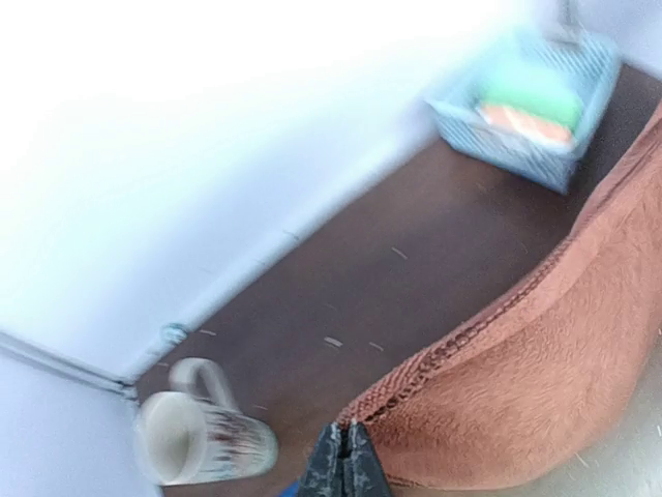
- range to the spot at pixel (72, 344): 18.0 inches.
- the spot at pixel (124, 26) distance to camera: 10.2 inches.
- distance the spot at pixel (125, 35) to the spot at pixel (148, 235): 10.3 inches.
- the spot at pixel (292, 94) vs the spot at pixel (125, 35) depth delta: 5.6 inches.
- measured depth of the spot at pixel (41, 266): 14.2 inches.
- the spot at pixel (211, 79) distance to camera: 13.6 inches.
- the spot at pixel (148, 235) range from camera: 16.9 inches.
